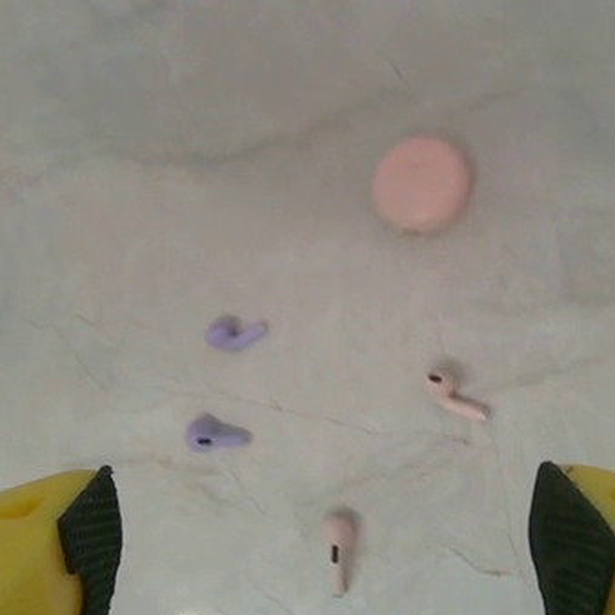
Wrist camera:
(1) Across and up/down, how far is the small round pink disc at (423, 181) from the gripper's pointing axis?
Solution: 2.0 inches to the right and 2.3 inches down
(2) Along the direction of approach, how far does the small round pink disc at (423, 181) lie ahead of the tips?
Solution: 10.1 inches
